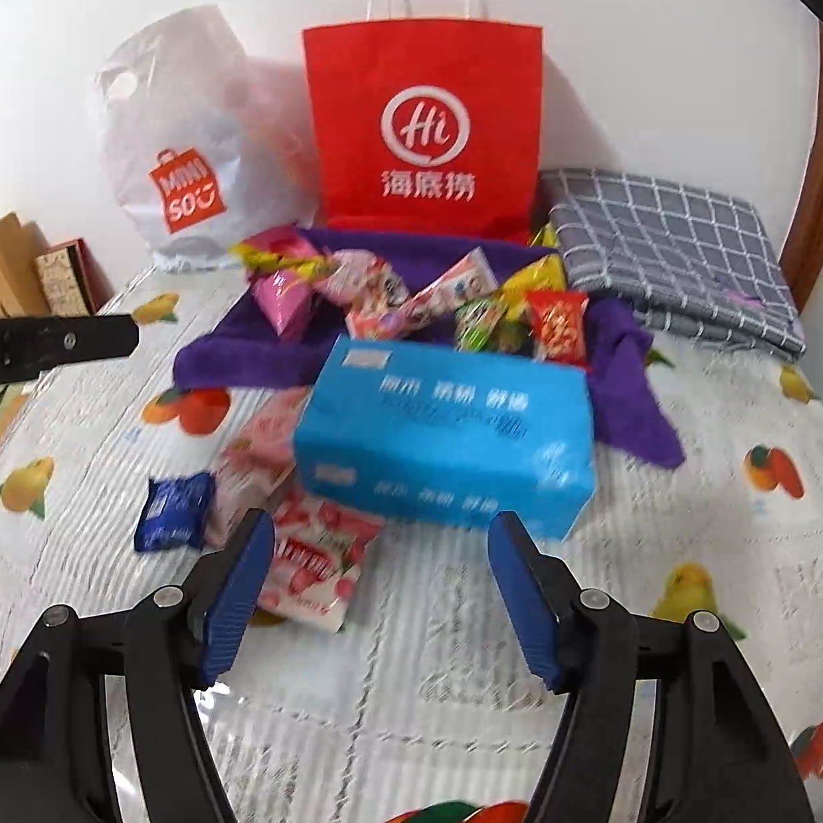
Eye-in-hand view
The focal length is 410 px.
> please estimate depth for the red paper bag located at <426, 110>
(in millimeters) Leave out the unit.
311
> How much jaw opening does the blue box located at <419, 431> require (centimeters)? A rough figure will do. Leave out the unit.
10
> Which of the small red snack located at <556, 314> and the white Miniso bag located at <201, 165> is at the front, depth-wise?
small red snack
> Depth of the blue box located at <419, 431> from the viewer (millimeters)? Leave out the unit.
199
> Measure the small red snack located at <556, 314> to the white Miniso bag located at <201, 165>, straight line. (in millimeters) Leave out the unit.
385
